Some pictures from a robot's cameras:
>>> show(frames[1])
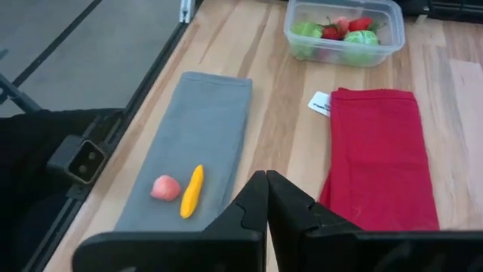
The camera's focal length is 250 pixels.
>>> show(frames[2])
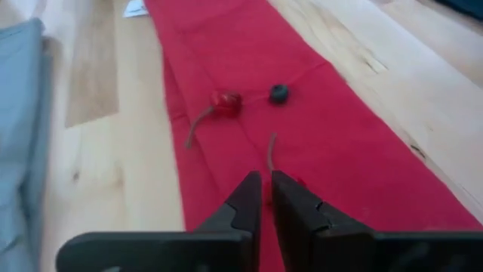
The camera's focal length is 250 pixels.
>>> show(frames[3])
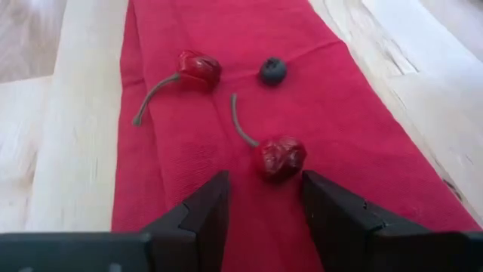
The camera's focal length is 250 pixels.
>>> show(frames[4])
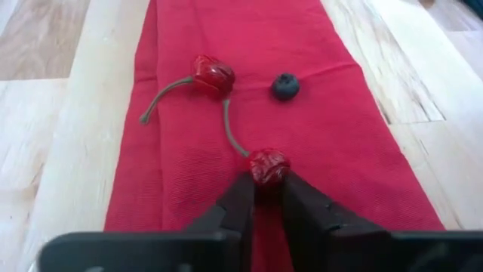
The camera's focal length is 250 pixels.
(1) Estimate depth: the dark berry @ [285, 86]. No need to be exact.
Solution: 131mm.
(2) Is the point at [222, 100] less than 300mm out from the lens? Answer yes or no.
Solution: Yes.
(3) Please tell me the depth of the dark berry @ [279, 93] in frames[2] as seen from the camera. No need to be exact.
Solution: 178mm.
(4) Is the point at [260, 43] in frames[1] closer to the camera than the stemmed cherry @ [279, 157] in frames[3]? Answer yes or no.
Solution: No.
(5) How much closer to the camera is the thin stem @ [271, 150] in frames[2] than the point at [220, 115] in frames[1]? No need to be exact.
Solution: 184mm.
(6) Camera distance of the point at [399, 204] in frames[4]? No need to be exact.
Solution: 109mm.
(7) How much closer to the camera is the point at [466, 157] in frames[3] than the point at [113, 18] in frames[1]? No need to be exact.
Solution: 1752mm.
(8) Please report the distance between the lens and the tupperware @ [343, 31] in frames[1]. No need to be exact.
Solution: 395mm.
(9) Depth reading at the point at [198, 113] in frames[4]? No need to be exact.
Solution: 123mm.
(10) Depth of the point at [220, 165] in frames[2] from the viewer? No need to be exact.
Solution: 156mm.
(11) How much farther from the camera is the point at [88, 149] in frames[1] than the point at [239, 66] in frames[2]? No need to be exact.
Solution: 80mm.
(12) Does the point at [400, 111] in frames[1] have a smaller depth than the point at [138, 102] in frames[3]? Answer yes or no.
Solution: No.
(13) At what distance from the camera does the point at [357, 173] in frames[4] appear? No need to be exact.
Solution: 116mm.
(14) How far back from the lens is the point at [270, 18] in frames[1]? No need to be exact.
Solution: 464mm.
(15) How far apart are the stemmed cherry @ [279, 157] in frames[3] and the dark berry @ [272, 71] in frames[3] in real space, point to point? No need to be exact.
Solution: 53mm.
